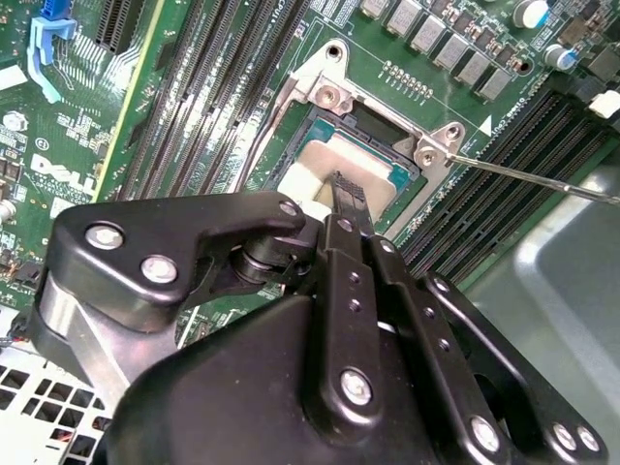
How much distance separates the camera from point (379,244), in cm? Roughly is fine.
About 13 centimetres.
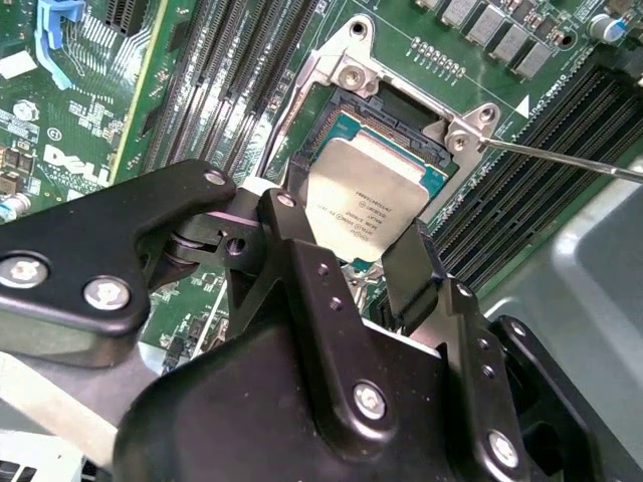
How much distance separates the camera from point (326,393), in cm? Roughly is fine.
About 6 centimetres.
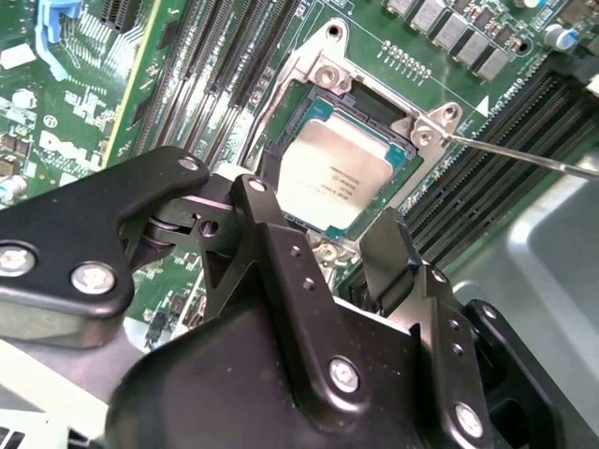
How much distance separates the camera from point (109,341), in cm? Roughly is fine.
About 6 centimetres.
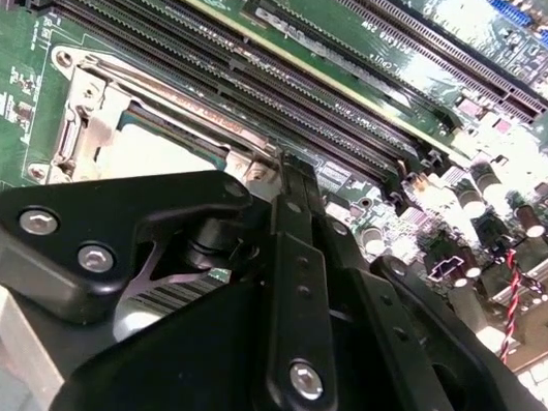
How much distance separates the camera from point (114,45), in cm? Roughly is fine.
About 14 centimetres.
